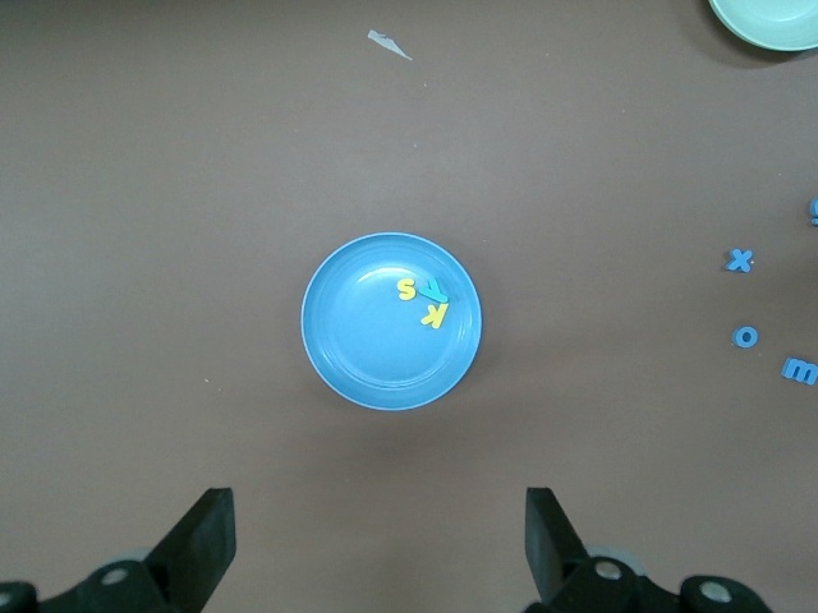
The camera sees the round mid-blue plate seen at 390,309 at a depth of fifty-six centimetres.
Viewed through the wrist-mounted camera, the round mid-blue plate seen at 390,309 is displaced vertically from the gripper's boresight by three centimetres up.
